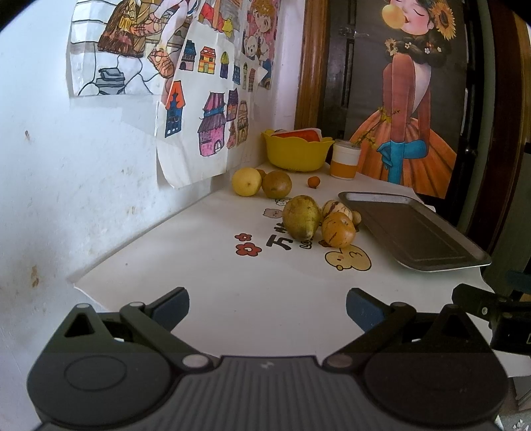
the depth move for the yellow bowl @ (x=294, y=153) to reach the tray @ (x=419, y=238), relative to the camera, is closer
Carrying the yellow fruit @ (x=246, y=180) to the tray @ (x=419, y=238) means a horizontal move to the right in the frame.
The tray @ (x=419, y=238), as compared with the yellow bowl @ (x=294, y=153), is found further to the right in the image.
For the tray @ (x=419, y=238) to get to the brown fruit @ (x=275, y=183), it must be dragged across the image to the left.
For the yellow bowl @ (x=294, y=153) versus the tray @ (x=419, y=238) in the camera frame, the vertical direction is up.
